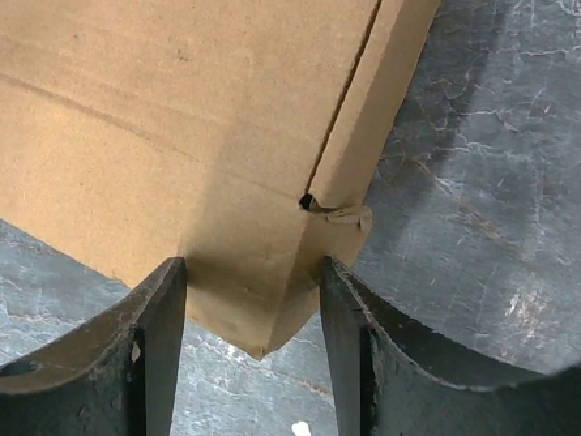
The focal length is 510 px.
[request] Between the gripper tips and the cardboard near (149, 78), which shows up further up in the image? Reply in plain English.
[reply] In the image, the cardboard near (149, 78) appears further up.
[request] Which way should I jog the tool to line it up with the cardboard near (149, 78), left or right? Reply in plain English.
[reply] The lateral correction needed for the cardboard near (149, 78) is to the left.
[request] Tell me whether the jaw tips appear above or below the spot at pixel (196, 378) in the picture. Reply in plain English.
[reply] In the picture, the jaw tips are above the spot at pixel (196, 378).
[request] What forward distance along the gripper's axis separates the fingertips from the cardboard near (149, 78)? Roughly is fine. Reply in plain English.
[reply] Along the tool axis, the cardboard near (149, 78) sits beyond the tool tip by 4 centimetres.
